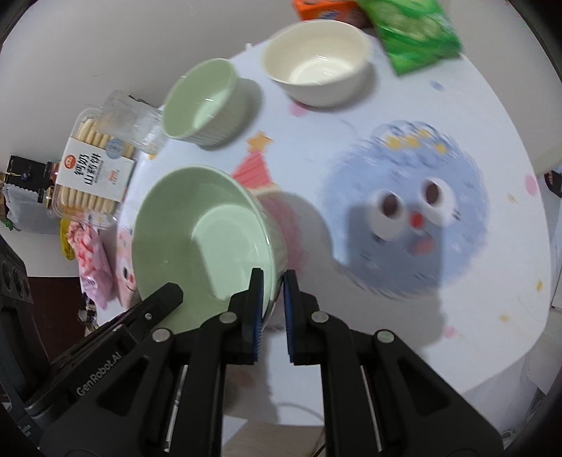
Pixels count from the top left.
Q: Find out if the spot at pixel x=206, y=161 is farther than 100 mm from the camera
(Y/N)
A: Y
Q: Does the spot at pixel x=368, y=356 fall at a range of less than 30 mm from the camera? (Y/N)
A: N
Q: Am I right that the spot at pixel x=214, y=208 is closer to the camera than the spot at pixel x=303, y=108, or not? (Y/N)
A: Y
